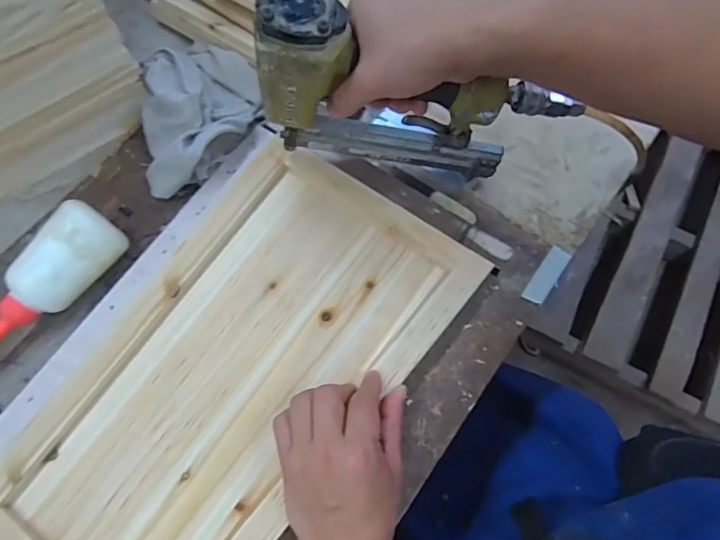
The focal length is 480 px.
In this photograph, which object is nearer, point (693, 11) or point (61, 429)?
point (693, 11)

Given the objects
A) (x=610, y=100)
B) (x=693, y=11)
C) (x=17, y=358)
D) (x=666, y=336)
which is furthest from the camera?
(x=666, y=336)

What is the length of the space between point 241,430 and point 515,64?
0.345m

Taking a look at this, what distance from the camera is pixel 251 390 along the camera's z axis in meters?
0.415

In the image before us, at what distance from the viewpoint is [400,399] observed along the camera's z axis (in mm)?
393

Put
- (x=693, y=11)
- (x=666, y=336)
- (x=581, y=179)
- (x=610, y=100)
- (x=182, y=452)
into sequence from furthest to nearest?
(x=666, y=336)
(x=581, y=179)
(x=182, y=452)
(x=610, y=100)
(x=693, y=11)

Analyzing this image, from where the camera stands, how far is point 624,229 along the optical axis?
1.129 m

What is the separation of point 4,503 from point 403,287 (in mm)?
369

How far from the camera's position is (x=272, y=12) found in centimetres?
32.6

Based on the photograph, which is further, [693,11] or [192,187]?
[192,187]

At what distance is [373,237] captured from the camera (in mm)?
465

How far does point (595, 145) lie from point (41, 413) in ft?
1.942

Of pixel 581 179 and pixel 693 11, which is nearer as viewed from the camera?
pixel 693 11

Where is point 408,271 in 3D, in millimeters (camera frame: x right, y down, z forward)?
(46, 2, 451)

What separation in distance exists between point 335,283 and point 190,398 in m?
0.161

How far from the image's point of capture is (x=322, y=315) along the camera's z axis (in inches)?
17.23

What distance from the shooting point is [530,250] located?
1.552 feet

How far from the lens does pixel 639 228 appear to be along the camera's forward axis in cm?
108.2

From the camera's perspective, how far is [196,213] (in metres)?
0.475

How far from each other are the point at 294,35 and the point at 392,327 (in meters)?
0.241

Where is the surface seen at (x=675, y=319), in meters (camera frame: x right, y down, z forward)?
(0.692, 0.110, 1.047)

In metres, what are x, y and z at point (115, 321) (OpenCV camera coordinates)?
(-0.218, 0.046, 0.429)

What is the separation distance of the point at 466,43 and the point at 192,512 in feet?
1.297
